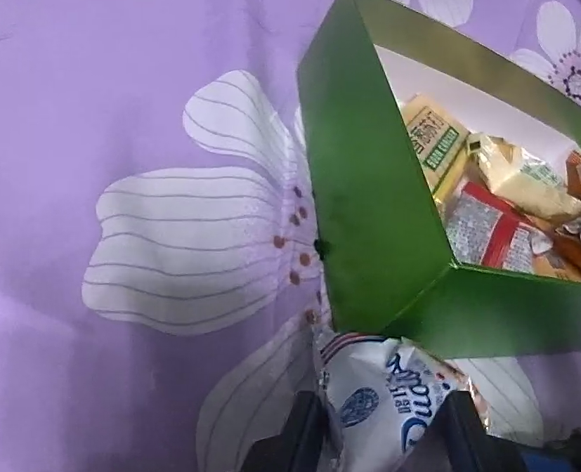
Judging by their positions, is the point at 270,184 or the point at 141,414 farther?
the point at 270,184

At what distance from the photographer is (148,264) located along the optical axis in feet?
0.49

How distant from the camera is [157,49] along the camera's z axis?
0.740 ft

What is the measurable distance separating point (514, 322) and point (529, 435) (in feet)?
0.22

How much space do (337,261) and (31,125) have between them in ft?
0.49

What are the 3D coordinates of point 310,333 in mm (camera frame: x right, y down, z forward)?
(7, 36, 159)

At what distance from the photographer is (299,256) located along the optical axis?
17.8 centimetres

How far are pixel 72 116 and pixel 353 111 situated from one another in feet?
0.41

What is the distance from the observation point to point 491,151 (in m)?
0.25

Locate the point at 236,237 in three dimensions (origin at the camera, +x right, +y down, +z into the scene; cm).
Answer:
(-2.2, 0.0, 17.1)

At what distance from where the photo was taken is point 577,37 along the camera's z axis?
459 millimetres

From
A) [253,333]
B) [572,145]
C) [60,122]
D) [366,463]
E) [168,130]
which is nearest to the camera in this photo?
[366,463]

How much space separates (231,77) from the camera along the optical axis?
227mm

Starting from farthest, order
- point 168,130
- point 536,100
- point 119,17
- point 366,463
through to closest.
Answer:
point 536,100
point 119,17
point 168,130
point 366,463

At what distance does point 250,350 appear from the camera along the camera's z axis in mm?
146

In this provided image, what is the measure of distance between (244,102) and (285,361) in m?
0.13

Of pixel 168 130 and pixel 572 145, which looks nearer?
pixel 168 130

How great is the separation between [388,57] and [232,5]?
0.12m

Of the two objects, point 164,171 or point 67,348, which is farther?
point 164,171

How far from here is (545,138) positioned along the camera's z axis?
0.33m

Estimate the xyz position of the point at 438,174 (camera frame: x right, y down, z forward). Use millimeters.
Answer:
(82, -36, 233)

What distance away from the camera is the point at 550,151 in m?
0.34

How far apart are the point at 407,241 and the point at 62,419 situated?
4.69 inches
